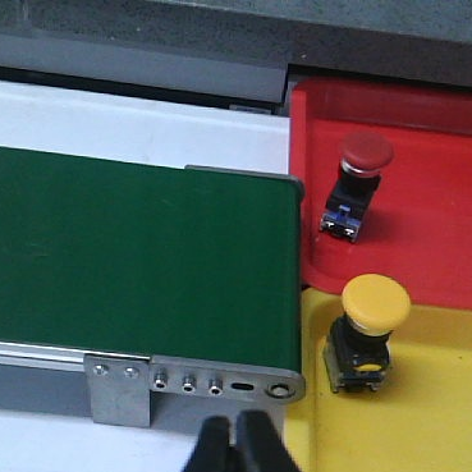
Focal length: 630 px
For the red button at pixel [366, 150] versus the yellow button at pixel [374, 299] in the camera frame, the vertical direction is up.
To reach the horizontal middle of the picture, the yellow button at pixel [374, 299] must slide left.
